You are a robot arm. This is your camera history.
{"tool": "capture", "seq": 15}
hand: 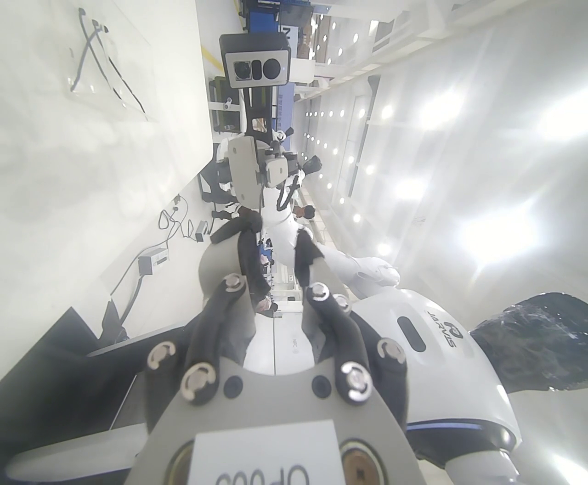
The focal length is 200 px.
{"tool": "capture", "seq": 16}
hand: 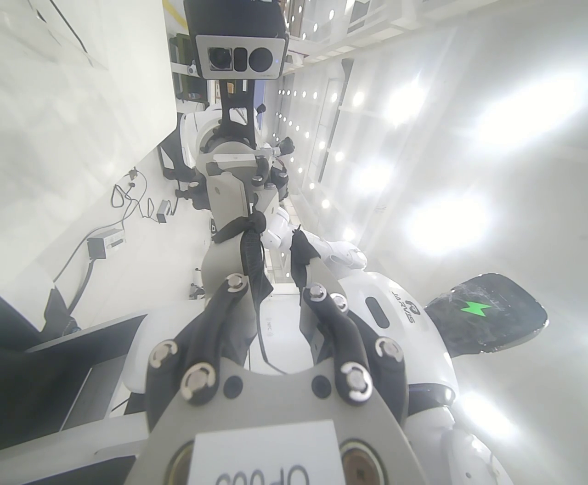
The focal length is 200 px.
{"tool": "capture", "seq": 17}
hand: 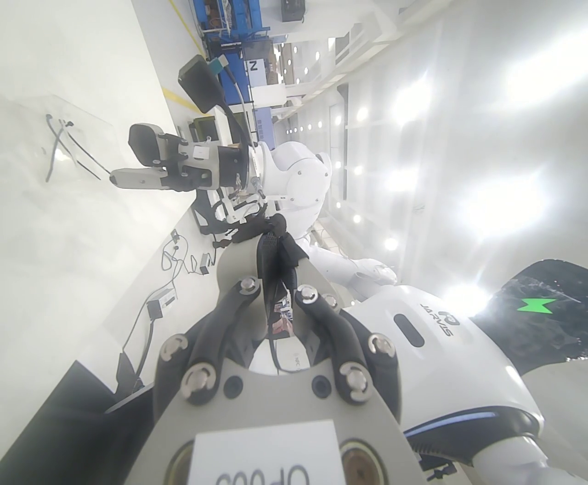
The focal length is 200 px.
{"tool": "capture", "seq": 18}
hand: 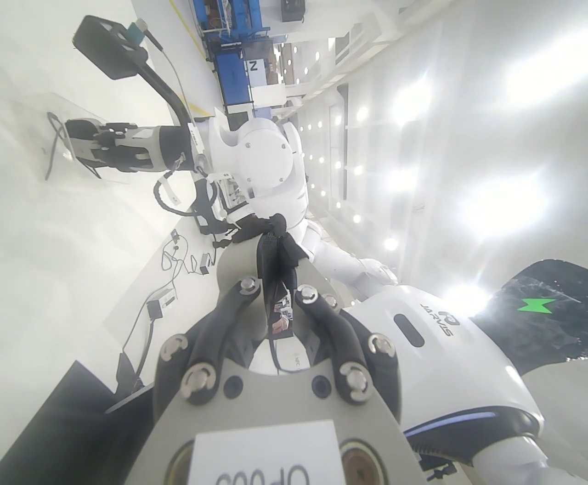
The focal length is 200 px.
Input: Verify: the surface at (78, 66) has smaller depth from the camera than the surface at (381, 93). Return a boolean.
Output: true
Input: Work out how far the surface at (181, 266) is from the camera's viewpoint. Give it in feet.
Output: around 6.5 feet
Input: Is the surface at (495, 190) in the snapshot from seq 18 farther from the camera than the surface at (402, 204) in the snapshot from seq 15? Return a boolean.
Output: false
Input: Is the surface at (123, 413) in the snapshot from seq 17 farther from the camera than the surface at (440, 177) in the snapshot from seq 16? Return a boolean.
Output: false
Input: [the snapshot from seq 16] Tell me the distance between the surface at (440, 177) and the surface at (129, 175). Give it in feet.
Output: around 14.7 feet
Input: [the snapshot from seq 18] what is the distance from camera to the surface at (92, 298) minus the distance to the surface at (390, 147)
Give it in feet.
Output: around -13.9 feet
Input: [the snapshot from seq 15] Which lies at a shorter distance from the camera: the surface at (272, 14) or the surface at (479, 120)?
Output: the surface at (479, 120)
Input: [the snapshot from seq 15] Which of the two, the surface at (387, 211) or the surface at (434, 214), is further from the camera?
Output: the surface at (387, 211)
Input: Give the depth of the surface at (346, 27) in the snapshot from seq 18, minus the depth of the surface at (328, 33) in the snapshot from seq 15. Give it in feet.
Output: -2.8 feet
